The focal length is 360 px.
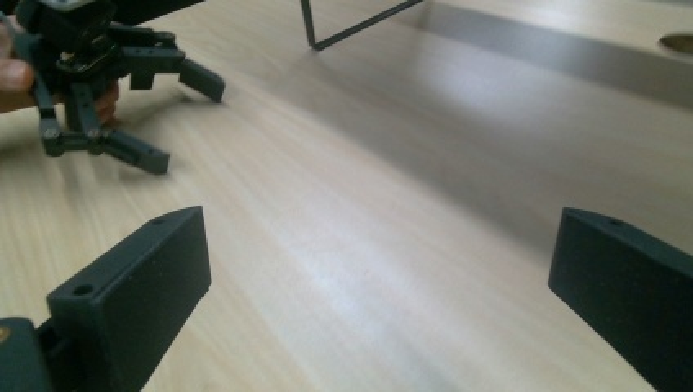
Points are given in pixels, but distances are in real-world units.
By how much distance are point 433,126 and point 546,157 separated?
95 millimetres

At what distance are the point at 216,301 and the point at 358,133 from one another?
0.184 m

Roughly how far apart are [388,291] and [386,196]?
78 millimetres

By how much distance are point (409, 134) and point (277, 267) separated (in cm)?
16.6

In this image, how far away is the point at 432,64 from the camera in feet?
1.338

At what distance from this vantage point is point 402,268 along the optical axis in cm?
21.4

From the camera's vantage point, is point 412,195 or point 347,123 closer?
point 412,195

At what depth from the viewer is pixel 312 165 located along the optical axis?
0.286m

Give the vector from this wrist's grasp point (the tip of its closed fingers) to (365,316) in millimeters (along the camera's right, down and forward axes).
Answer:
(2, 59, 80)

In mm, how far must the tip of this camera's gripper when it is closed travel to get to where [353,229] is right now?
126

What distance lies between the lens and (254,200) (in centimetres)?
26.1

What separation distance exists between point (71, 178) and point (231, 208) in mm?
145

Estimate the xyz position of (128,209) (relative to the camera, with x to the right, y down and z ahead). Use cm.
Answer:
(-15.9, 1.0, 25.8)

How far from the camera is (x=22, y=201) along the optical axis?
0.268 metres

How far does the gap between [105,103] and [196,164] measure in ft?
0.354

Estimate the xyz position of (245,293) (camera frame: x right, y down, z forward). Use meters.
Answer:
(-0.058, 0.057, 0.206)

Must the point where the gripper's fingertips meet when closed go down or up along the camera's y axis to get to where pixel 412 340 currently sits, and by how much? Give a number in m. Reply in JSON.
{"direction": "down", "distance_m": 0.068}

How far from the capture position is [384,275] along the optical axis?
0.691ft

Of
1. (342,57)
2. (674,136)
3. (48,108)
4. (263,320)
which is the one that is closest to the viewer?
(263,320)

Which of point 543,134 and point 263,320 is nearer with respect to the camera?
point 263,320

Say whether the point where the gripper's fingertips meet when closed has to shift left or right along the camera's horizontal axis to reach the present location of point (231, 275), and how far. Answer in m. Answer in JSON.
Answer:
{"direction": "left", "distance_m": 0.078}

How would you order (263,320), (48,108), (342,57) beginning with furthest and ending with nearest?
(342,57), (48,108), (263,320)

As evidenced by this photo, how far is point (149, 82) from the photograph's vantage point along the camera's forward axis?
0.360 m

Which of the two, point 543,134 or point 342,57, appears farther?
point 342,57

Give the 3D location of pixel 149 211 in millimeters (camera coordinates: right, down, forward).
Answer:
(-142, 12, 256)

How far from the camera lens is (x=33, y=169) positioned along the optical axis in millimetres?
296

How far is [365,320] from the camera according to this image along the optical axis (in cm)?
19.1
